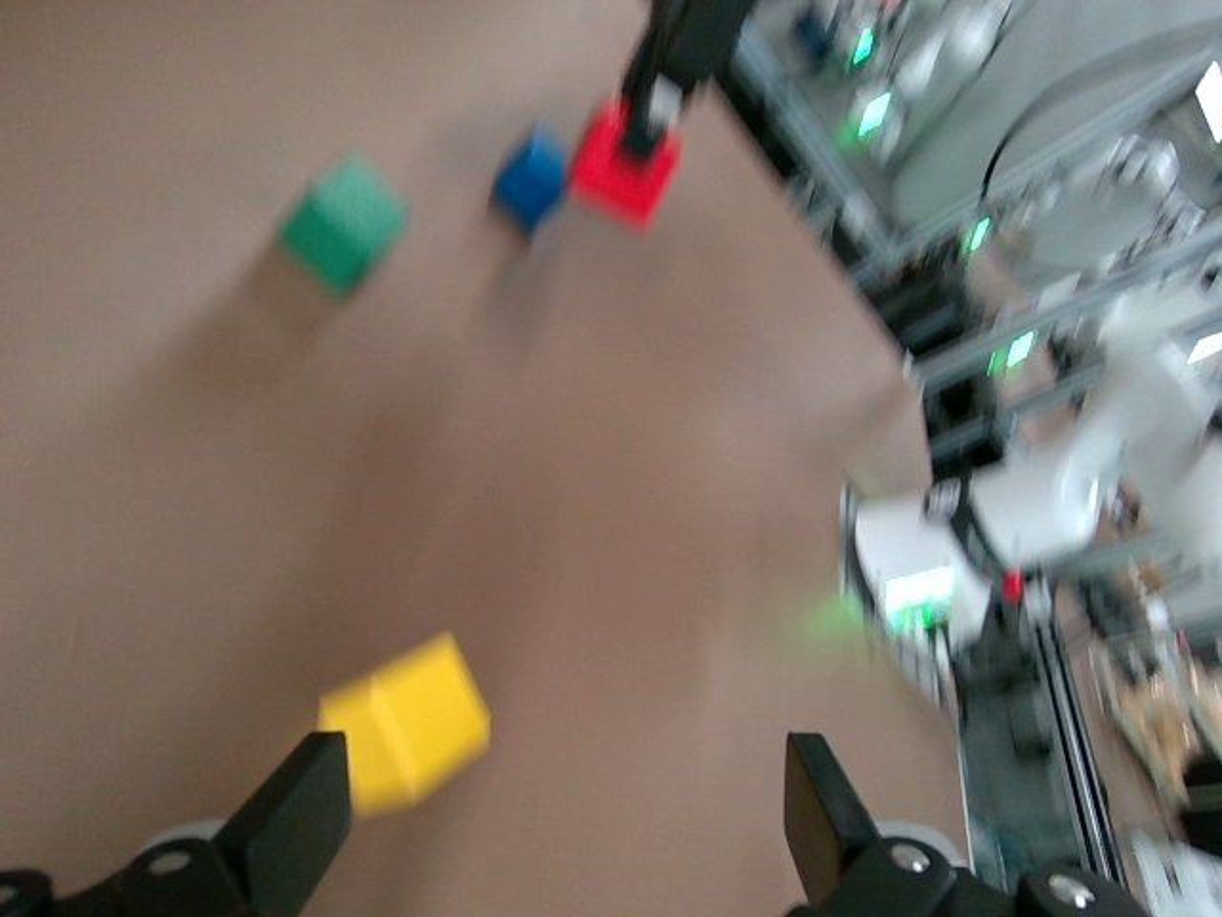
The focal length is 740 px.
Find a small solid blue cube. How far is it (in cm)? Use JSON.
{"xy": [527, 190], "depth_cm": 64.3}
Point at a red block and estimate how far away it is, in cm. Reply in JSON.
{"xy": [608, 176], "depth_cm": 51.5}
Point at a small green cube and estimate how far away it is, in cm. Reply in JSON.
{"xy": [350, 214], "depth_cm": 44.6}
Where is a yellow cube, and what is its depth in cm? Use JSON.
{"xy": [413, 721], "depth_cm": 33.8}
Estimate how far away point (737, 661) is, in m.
0.63
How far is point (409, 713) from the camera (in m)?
0.34
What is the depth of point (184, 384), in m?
0.37
